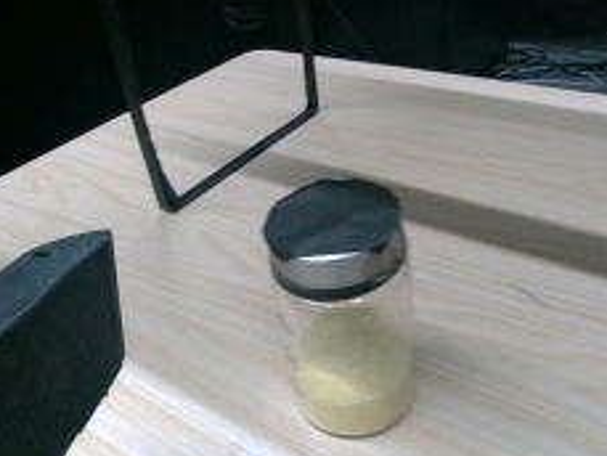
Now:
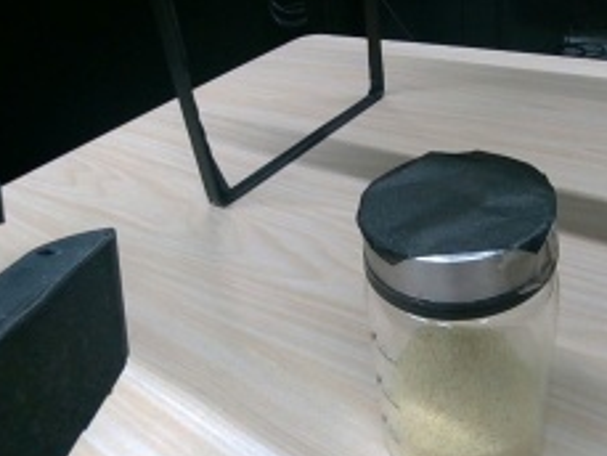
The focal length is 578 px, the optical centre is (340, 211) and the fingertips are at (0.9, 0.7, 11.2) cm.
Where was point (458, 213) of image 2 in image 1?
[331, 226]
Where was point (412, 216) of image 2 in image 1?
[300, 227]
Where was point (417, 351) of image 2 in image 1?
[319, 328]
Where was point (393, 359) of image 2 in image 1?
[297, 334]
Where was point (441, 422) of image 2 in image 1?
[333, 380]
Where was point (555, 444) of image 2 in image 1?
[422, 396]
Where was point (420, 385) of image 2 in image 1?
[319, 353]
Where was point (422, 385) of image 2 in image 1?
[321, 353]
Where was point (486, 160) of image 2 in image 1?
[358, 186]
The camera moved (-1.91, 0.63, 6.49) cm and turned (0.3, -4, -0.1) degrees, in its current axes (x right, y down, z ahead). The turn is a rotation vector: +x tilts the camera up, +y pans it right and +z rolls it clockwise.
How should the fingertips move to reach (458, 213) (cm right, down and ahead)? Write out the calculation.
Same point in image 1: (331, 226)
Lens distortion: small
Corrected for the turn = (331, 226) rotated by (-0.3, 4, 0.1) degrees = (371, 229)
Parallax in x = 371 − 458 = -87 px
Pixels from centre = 371 − 340 = 31 px
Depth = (focal length × move right − pixels from centre × move ahead) / parallax = (578 × (-1.91) − 31 × 6.49) / (-87) = (-1103.98 − 201.19) / (-87) = -1305.17 / (-87) = 15.0 cm
Right of the camera = (x − centre x) × depth / focal length = (458 − 340) × 15.0 / 578 = 3.1 cm
Down from the camera = (y − centre y) × depth / focal length = (213 − 211) × 15.0 / 578 = 0.1 cm
Offset = (right, down, depth) − fingertips = (3.1, 0.1, 15.0) − (0.9, 0.7, 11.2) = (2.2, -0.6, 3.8) cm
Between the fingers? no
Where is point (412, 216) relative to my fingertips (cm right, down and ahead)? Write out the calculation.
Same point in image 1: (300, 227)
Lens distortion: small
Corrected for the turn = (300, 227) rotated by (-0.3, 4, 0.1) degrees = (340, 230)
Parallax in x = 340 − 412 = -72 px
Pixels from centre = 340 − 340 = 0 px
Depth = (focal length × move right − pixels from centre × move ahead) / parallax = (578 × (-1.91) − 0 × 6.49) / (-72) = (-1103.98 − 0) / (-72) = -1103.98 / (-72) = 15.3 cm
Right of the camera = (x − centre x) × depth / focal length = (412 − 340) × 15.3 / 578 = 1.9 cm
Down from the camera = (y − centre y) × depth / focal length = (216 − 211) × 15.3 / 578 = 0.1 cm
Offset = (right, down, depth) − fingertips = (1.9, 0.1, 15.3) − (0.9, 0.7, 11.2) = (1.0, -0.6, 4.1) cm
Between the fingers? no
